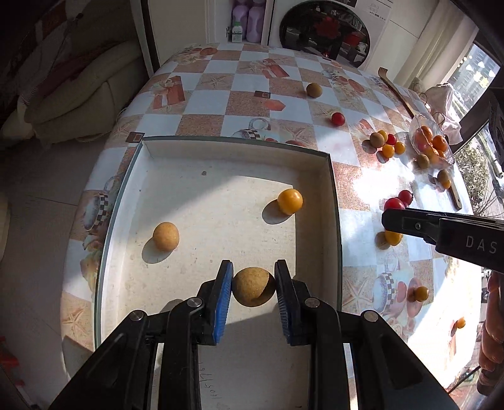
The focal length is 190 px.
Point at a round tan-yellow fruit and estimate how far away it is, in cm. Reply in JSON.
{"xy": [252, 286], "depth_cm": 10.2}
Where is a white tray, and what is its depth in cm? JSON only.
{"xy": [214, 187], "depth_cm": 20.2}
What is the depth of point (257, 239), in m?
0.18
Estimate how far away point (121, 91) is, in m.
0.66
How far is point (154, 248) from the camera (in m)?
0.17
